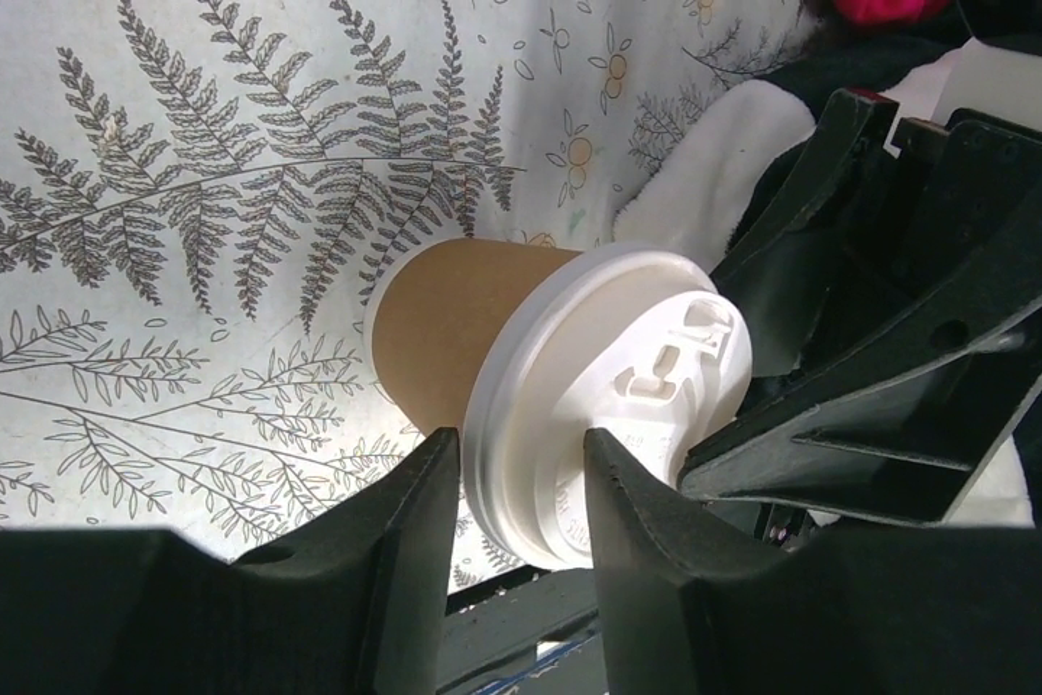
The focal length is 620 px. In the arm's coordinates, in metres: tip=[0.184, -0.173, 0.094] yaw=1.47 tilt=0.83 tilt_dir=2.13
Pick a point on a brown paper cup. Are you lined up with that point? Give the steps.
Brown paper cup: at (459, 288)
Where the gripper would land if lowered straight down: (523, 432)
Gap right in the picture: about 0.009 m (measured parallel to the ground, though from here the point appears left of the landing spot)
Gap up in the picture: about 0.025 m
Picture right, in the arm's axes = (cos(yaw), sin(yaw)) = (cos(1.47), sin(1.47)) = (0.101, 0.995)
Picture up, in the arm's axes = (-sin(yaw), cos(yaw)) = (-0.995, 0.101)
Move = gap right * picture right + gap up * picture up = 0.009 * (0.101, 0.995) + 0.025 * (-0.995, 0.101) = (-0.024, 0.011) m
Target = tip + move = (0.184, -0.173) + (-0.024, 0.011) = (0.160, -0.162) m
Distance to move = sqrt((-0.024)^2 + 0.011^2) = 0.026 m
Lined up (within 0.02 m)? 0.026 >= 0.02, so no
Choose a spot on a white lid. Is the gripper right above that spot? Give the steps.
White lid: at (621, 351)
Where the gripper would land if lowered straight down: (523, 432)
Gap right in the picture: about 0.014 m
Gap up in the picture: about 0.023 m
Picture right, in the arm's axes = (cos(yaw), sin(yaw)) = (cos(1.47), sin(1.47)) = (0.101, 0.995)
Picture up, in the arm's axes = (-sin(yaw), cos(yaw)) = (-0.995, 0.101)
Move = gap right * picture right + gap up * picture up = 0.014 * (0.101, 0.995) + 0.023 * (-0.995, 0.101) = (-0.021, 0.016) m
Target = tip + move = (0.184, -0.173) + (-0.021, 0.016) = (0.163, -0.157) m
Distance to move = sqrt((-0.021)^2 + 0.016^2) = 0.026 m
Lined up (within 0.02 m)? 0.026 >= 0.02, so no
